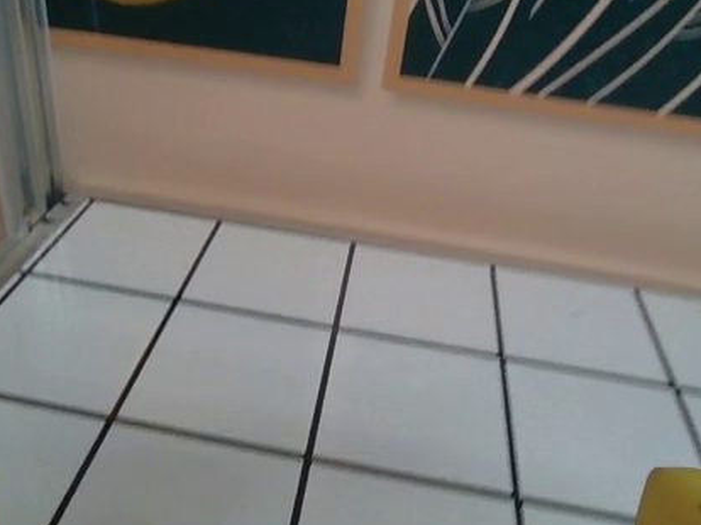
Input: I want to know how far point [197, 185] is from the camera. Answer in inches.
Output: 20.6
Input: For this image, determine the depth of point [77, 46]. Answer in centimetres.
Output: 47.5
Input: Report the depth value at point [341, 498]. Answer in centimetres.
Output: 30.8
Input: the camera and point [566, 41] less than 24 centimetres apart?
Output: no
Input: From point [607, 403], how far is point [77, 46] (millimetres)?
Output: 427
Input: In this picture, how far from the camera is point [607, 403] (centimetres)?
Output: 38.3
